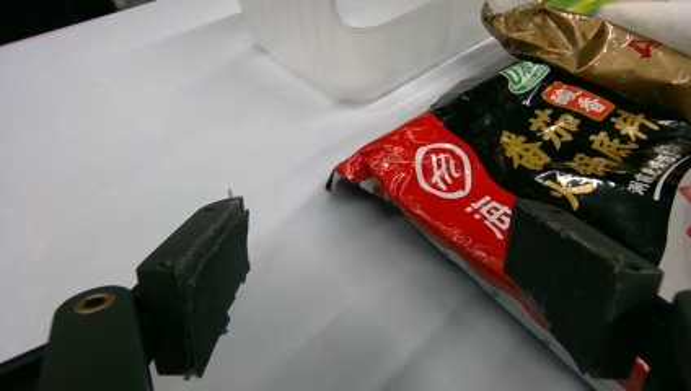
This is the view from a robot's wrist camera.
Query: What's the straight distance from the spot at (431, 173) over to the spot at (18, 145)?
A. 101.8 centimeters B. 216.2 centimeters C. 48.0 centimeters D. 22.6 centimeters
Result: D.
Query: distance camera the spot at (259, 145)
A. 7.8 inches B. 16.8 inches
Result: A.
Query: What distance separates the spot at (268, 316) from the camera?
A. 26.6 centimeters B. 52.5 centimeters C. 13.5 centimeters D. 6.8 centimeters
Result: C.
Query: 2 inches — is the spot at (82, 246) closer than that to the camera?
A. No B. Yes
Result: A.
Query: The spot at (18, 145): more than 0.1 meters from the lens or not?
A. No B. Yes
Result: B.
